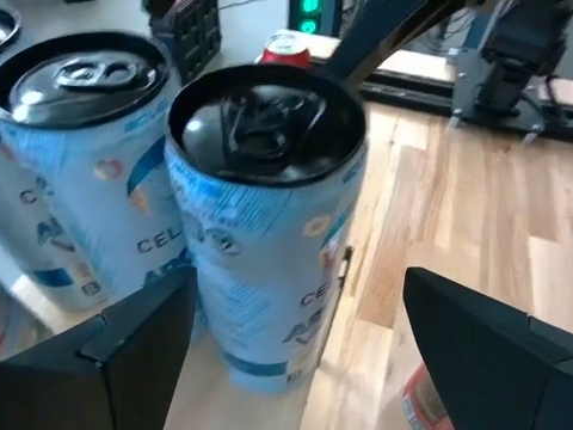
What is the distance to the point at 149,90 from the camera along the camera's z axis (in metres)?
0.111

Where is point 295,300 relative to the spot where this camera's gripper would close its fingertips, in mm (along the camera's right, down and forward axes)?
(-3, 8, 16)

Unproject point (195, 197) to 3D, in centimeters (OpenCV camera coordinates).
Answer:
(-2.3, -0.4, 9.5)

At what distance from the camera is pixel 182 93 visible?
10.8cm

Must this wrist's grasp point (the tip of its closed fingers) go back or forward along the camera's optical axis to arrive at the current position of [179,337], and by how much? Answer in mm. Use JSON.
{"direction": "back", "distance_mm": 21}

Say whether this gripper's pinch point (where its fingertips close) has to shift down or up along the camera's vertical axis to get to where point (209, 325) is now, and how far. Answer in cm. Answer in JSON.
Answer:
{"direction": "down", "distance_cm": 2.7}

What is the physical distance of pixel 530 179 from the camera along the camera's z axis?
1.740 ft

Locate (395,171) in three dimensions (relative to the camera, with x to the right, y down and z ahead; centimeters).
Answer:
(14.8, -5.9, 53.4)

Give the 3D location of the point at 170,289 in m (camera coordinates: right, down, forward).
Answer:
(-0.026, 0.017, 0.086)

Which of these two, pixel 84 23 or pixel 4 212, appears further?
pixel 84 23

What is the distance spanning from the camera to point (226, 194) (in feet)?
0.296

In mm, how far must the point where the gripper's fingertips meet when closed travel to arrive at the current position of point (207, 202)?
37

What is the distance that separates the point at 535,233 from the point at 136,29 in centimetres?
282.1

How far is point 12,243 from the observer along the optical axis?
0.571 feet

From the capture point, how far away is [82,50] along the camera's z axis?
0.418ft

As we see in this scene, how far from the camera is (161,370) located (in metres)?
0.079

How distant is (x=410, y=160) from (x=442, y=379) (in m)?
0.492

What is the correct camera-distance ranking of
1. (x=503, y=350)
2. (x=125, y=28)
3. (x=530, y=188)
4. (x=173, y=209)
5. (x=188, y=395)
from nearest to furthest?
(x=503, y=350), (x=173, y=209), (x=188, y=395), (x=530, y=188), (x=125, y=28)

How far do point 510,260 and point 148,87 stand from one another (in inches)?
17.75

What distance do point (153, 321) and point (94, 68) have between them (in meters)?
0.088

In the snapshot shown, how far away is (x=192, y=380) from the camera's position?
205mm

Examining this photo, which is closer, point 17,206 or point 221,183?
point 221,183

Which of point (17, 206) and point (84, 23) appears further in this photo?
point (84, 23)

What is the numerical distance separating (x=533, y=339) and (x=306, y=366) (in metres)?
0.138

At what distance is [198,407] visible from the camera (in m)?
0.196

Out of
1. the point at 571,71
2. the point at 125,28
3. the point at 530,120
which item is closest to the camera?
the point at 530,120

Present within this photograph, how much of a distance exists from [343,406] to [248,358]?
217mm
